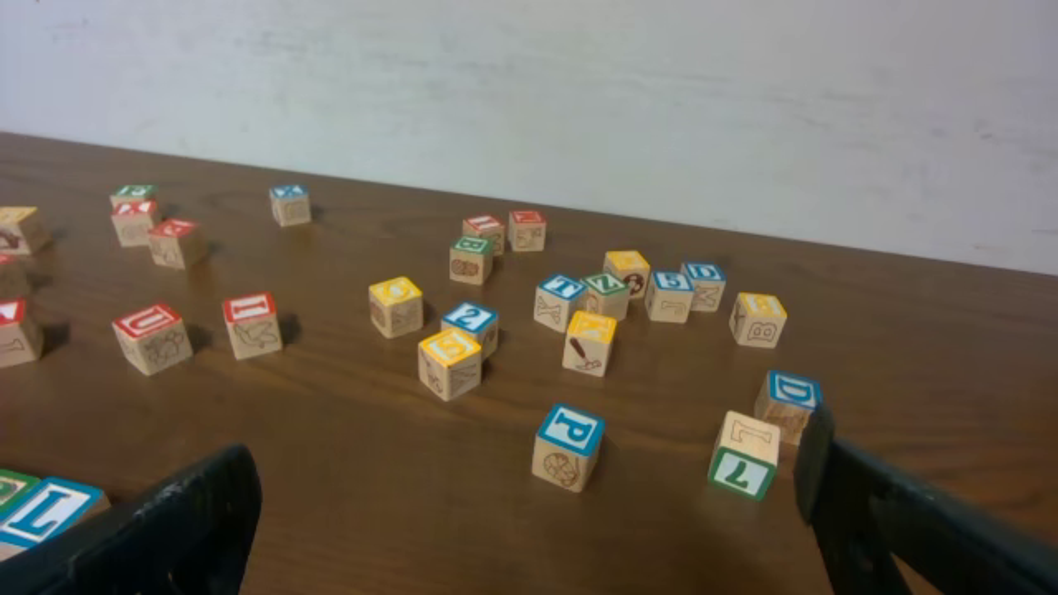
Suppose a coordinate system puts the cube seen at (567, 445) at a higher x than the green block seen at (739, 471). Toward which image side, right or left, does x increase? left
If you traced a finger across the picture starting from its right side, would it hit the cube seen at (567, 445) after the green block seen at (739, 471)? yes
